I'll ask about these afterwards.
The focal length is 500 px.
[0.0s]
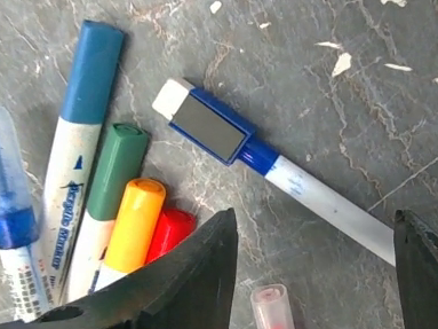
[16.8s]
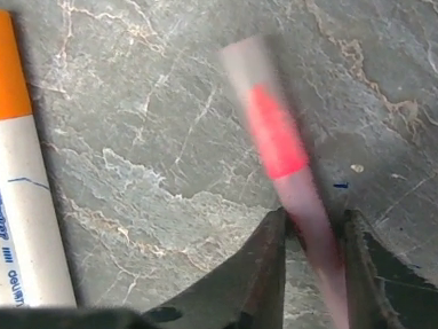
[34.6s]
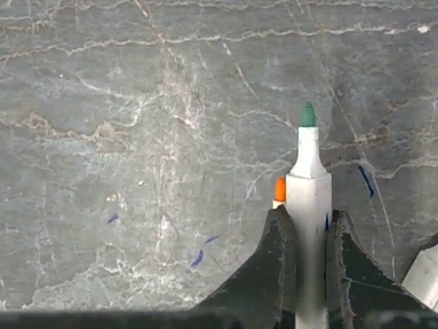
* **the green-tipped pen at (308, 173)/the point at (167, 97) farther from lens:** The point at (167, 97)
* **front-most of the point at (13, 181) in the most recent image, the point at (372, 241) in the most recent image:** The point at (372, 241) in the most recent image
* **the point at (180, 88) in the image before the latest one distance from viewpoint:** 15 cm
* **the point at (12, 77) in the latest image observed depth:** 17 cm
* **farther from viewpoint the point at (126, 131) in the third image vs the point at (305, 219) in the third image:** The point at (126, 131) in the third image
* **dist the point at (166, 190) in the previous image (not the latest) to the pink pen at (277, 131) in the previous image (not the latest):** 4 cm
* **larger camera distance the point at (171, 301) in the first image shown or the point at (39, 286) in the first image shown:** The point at (39, 286) in the first image shown
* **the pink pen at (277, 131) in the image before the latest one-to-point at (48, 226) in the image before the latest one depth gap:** 2 cm
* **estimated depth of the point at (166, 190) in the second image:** 16 cm
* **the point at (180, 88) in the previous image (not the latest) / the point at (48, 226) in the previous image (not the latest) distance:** 6 cm
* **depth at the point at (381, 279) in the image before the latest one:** 9 cm
